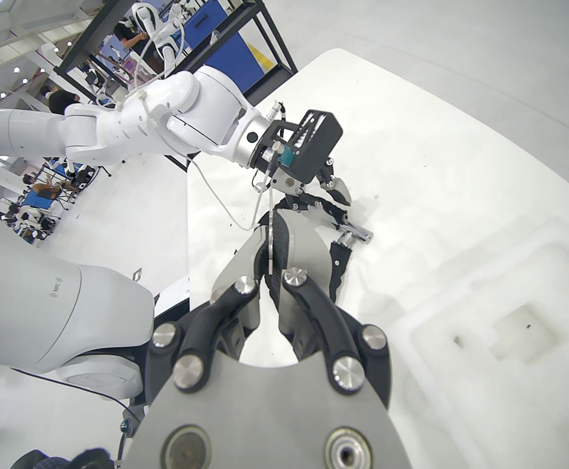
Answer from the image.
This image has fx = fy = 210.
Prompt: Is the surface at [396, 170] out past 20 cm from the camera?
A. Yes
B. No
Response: A

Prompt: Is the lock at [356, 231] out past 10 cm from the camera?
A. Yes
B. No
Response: A

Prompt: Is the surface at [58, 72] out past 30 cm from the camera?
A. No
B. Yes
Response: B

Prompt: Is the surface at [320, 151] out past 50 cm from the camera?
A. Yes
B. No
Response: B

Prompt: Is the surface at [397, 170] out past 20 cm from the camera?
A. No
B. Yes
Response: B

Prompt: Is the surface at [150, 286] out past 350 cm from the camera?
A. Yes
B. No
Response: B

